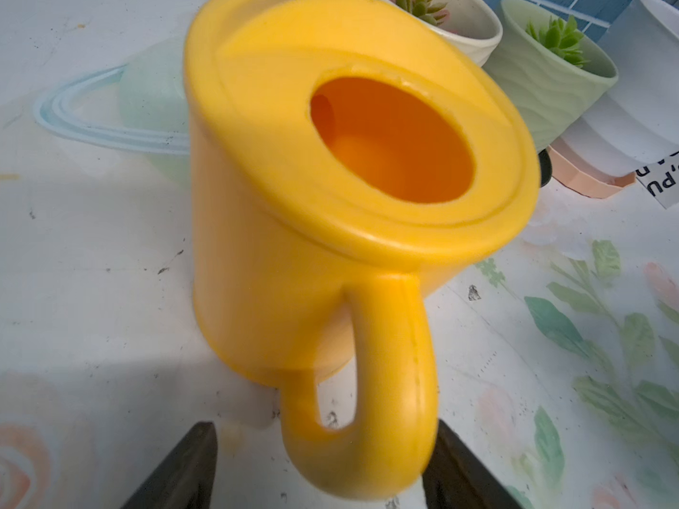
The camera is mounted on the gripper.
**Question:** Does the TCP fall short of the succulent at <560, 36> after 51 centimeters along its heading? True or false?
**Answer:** False

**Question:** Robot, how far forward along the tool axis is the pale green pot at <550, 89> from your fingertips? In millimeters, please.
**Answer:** Roughly 184 millimeters ahead of the tips.

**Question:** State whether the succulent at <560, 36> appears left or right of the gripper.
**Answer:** Going by the photo, right.

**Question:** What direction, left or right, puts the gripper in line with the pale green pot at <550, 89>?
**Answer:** I'd say right.

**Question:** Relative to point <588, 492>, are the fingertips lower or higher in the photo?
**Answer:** In the photo, the fingertips appear higher than point <588, 492>.

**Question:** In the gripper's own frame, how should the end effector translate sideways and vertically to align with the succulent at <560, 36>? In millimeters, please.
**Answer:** The gripper should go 176 millimeters right and 108 millimeters up.

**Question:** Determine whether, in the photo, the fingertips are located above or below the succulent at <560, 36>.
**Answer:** In the photo, the fingertips are below the succulent at <560, 36>.

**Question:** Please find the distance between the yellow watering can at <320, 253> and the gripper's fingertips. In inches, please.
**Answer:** It's 2.3 inches.

